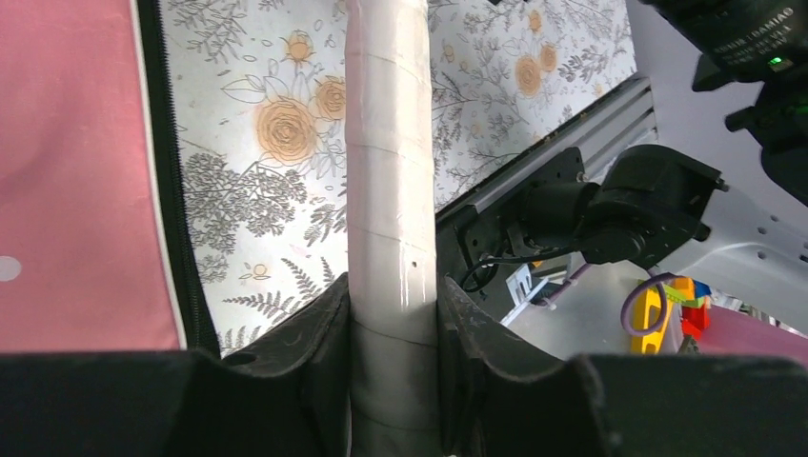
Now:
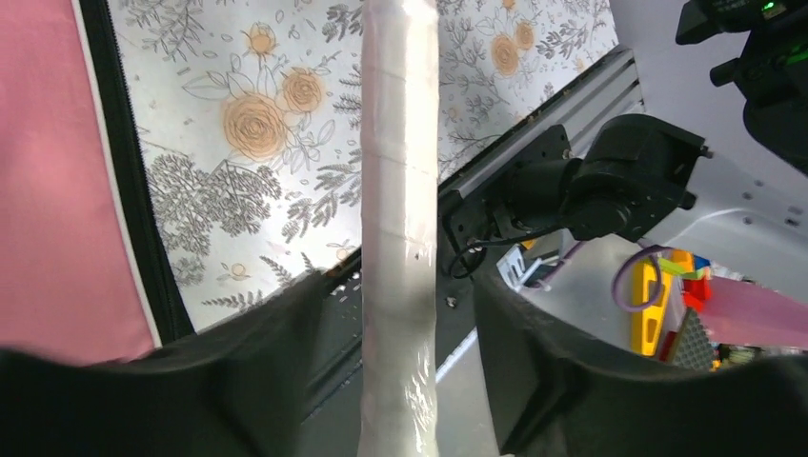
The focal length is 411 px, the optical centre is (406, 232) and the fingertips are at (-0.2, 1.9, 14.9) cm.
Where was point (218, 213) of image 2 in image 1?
[245, 214]
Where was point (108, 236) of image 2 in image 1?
[144, 230]
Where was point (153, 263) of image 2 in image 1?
[184, 258]
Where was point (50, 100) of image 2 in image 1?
[102, 96]
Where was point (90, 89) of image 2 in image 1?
[139, 85]
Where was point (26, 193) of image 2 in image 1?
[72, 185]
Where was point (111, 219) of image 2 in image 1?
[148, 213]
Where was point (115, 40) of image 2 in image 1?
[163, 38]
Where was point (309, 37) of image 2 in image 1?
[343, 47]
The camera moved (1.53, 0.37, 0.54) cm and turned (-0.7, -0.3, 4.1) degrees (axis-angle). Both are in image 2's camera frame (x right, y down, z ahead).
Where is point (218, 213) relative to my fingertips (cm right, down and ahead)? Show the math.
In image 1: (245, 214)
Lens distortion: small
Without the rotation = (245, 214) rotated by (0.7, 0.3, -4.1) degrees = (246, 220)
Parallax in x = 246 - 218 = 28 px
Pixels from centre = 246 - 406 = -160 px
Depth = (focal length * move right - pixels from centre * move ahead) / parallax = (411 * 1.53 - (-160) * 0.54) / 28 = (628.83 - (-86.4)) / 28 = 715.23 / 28 = 25.5 cm
Right of the camera = (x - centre x) * depth / focal length = (218 - 406) * 25.5 / 411 = -11.7 cm
Down from the camera = (y - centre y) * depth / focal length = (213 - 232) * 25.5 / 411 = -1.2 cm
Offset = (right, down, depth) - fingertips = (-11.7, -1.2, 25.5) - (-0.2, 1.9, 14.9) = (-11.5, -3.1, 10.6) cm
Between the fingers? no
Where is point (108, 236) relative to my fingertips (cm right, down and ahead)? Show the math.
In image 1: (144, 230)
Lens distortion: small
Without the rotation = (144, 230) rotated by (0.7, 0.3, -4.1) degrees = (147, 244)
Parallax in x = 147 - 108 = 39 px
Pixels from centre = 147 - 406 = -259 px
Depth = (focal length * move right - pixels from centre * move ahead) / parallax = (411 * 1.53 - (-259) * 0.54) / 39 = (628.83 - (-139.86)) / 39 = 768.69 / 39 = 19.7 cm
Right of the camera: about -14.5 cm
Down from the camera: about 0.2 cm
Offset = (right, down, depth) - fingertips = (-14.5, 0.2, 19.7) - (-0.2, 1.9, 14.9) = (-14.3, -1.7, 4.8) cm
Between the fingers? no
